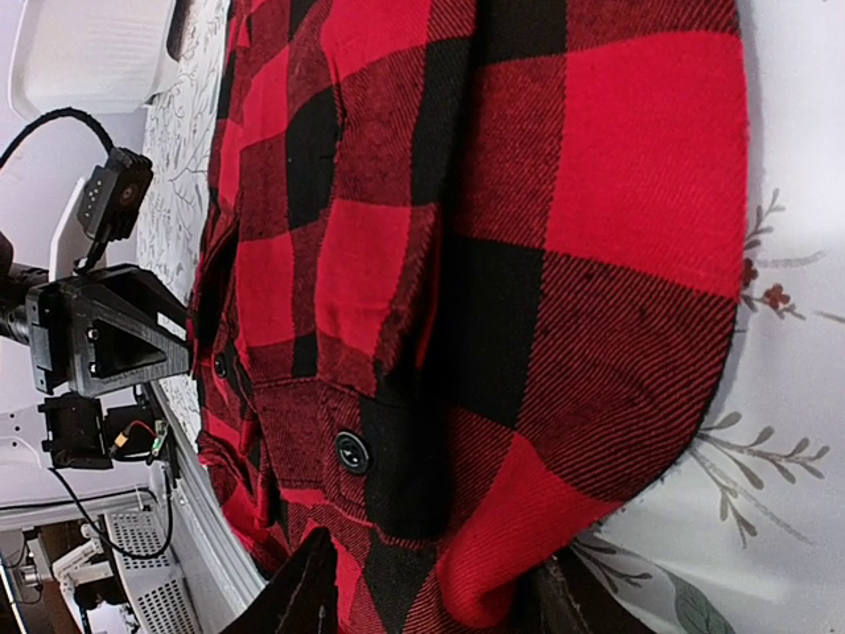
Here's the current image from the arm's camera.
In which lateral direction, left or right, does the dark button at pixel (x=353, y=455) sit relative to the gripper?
The answer is left.
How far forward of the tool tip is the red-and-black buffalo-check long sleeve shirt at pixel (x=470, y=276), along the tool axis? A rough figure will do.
Roughly 3 centimetres.
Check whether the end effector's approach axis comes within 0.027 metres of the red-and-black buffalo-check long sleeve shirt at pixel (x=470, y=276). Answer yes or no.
no
